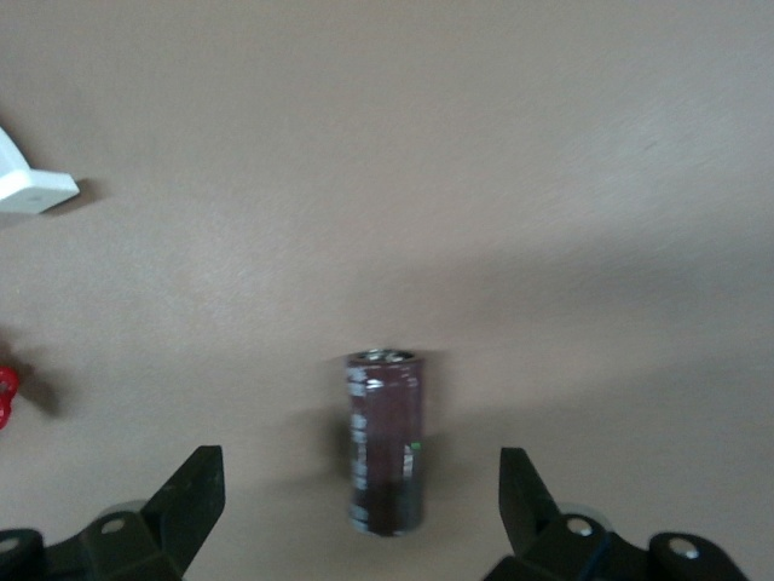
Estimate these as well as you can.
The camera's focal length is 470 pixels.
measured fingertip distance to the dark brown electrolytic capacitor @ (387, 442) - 15 mm
